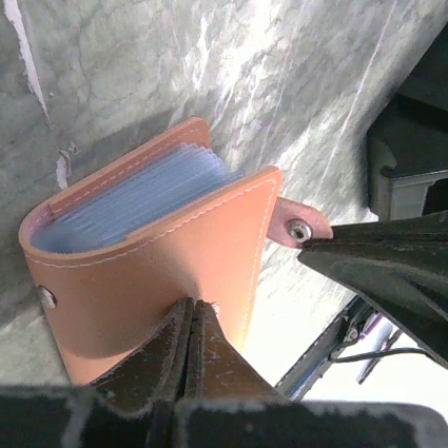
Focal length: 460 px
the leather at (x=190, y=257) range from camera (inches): 5.2
